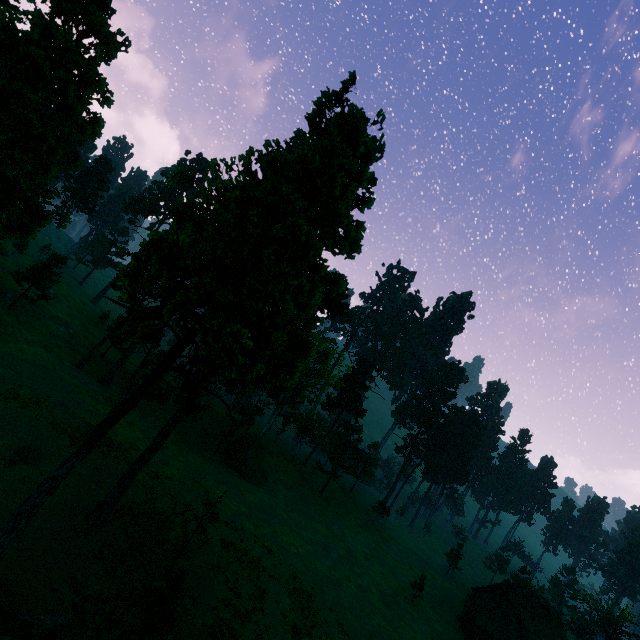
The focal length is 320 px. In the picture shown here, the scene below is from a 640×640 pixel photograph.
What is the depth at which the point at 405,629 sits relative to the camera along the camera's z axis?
115 ft

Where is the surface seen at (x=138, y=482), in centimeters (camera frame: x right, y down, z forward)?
(-1663, 1489, 2933)

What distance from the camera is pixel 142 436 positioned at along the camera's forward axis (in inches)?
1516

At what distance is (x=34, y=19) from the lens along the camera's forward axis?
46.8 feet

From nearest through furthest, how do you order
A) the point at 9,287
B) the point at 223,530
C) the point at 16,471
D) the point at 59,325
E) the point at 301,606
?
the point at 16,471
the point at 301,606
the point at 223,530
the point at 9,287
the point at 59,325

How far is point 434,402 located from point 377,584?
3893 cm

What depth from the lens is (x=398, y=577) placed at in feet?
154

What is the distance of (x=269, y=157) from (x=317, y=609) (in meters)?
36.2

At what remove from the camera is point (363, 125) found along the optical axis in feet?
55.1

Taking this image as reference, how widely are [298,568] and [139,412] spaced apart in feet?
92.9

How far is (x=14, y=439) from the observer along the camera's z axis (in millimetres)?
23359

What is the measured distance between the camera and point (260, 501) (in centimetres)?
4172

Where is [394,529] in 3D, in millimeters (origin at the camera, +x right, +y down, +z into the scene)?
(15249, 42882, 65500)

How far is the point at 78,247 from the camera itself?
3125 inches

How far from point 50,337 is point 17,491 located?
2830 cm

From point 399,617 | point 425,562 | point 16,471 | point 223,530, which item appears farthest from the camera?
point 425,562

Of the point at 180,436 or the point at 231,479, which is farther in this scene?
the point at 180,436

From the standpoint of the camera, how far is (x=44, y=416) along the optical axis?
1080 inches

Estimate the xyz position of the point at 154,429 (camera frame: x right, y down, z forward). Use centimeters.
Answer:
(-2217, 1467, 4288)

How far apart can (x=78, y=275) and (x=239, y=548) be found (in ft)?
257

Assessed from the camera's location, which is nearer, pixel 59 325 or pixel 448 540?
pixel 59 325

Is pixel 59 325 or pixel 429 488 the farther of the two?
pixel 429 488

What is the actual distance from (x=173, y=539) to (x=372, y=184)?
32.6 metres
